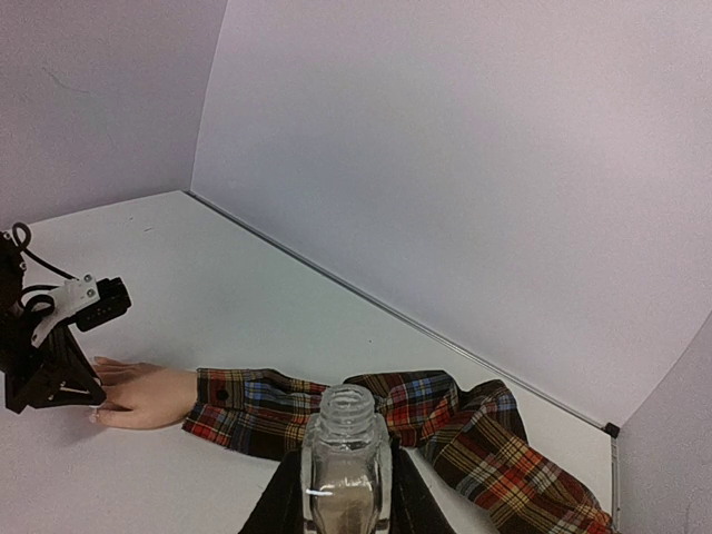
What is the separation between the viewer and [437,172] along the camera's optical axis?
0.635 meters

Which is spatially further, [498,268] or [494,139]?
[498,268]

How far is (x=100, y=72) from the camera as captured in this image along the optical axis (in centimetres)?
59.7

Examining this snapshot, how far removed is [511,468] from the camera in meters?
0.345

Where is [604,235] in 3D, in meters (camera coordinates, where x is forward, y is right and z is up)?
(0.514, 0.406, 0.051)

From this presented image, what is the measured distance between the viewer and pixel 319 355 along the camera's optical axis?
21.59 inches

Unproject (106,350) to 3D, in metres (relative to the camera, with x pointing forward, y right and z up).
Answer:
(0.418, -0.311, -0.107)

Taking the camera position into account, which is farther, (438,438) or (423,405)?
(423,405)

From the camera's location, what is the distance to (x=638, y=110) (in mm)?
433

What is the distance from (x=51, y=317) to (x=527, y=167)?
0.642m

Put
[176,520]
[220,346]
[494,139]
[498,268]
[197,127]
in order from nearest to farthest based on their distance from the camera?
1. [176,520]
2. [220,346]
3. [494,139]
4. [498,268]
5. [197,127]

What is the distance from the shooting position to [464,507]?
1.217 ft

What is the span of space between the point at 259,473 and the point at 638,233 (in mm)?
623

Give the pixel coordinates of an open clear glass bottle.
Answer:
[346, 428]

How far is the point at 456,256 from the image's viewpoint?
656 millimetres

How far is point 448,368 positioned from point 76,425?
53.5 cm

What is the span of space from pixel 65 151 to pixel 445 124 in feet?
2.444

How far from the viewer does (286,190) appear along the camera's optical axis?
81.0 cm
